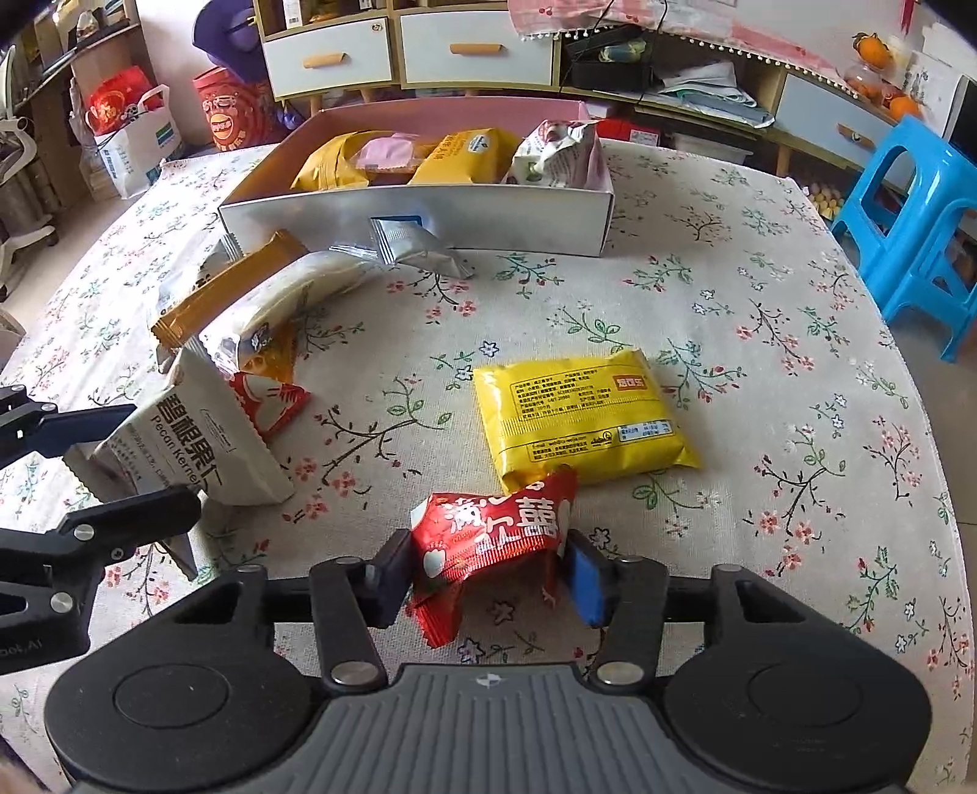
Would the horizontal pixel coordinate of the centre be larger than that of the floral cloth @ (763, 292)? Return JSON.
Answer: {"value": "no"}
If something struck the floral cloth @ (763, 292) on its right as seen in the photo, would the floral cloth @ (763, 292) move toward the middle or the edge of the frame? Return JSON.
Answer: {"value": "the middle"}
